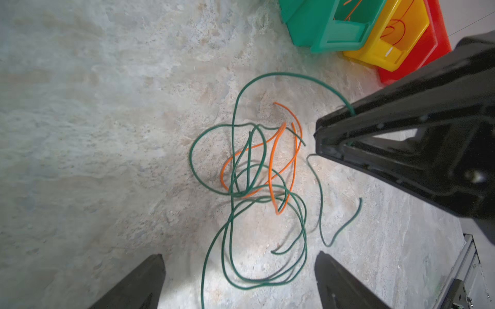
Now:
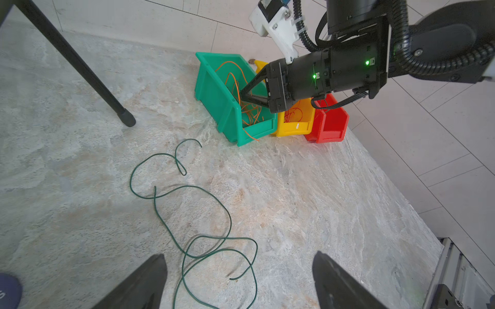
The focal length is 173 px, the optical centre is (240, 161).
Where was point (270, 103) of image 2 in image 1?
moved
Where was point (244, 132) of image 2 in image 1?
[331, 28]
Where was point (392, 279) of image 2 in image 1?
[422, 268]
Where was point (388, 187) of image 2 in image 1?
hidden
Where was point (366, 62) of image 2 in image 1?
moved
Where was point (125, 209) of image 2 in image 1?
[122, 99]
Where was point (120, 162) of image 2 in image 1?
[114, 6]
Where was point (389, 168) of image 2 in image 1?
hidden
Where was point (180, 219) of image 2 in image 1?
[214, 143]
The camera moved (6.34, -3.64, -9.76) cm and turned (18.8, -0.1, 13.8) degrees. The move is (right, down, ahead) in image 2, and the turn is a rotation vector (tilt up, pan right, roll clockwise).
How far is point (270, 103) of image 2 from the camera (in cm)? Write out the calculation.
Match in image 1: it moved, so can't triangulate
Estimated depth ≈ 28.5 cm
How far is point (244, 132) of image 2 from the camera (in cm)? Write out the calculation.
Match in image 1: (331, 28)
Lens distortion: small, but non-square pixels can throw off triangulation
Estimated depth ≈ 32.1 cm
